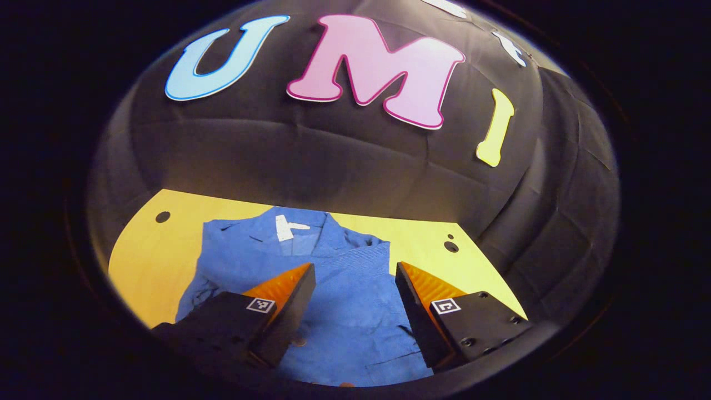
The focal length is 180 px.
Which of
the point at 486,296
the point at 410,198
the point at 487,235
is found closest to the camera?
the point at 486,296

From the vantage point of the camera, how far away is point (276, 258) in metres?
0.309

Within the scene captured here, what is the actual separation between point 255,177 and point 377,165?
30.5 centimetres

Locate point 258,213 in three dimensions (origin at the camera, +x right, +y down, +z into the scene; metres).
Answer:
(-0.259, 0.029, 0.422)

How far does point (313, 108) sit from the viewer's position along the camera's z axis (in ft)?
1.017

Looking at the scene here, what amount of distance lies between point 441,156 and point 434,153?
26 mm

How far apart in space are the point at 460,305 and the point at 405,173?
405 millimetres

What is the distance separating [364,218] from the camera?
0.506 meters

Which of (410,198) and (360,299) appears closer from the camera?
(360,299)

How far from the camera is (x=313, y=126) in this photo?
13.30 inches

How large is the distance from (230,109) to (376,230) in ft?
1.663

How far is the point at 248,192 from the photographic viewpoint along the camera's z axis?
411mm

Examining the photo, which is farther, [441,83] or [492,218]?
[492,218]

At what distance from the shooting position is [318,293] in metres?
0.256

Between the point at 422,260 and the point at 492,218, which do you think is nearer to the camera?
the point at 422,260

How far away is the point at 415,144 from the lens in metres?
0.386

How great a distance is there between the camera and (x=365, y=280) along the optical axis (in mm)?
299

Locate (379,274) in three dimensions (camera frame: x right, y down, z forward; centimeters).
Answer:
(4.6, 15.6, 31.9)

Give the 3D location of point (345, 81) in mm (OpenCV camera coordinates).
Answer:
(-21, -283, 280)

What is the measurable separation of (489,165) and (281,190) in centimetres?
63.5

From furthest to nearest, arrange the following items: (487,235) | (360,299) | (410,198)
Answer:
(487,235) → (410,198) → (360,299)

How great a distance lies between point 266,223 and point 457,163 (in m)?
0.538

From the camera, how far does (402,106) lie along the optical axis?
1.047 feet
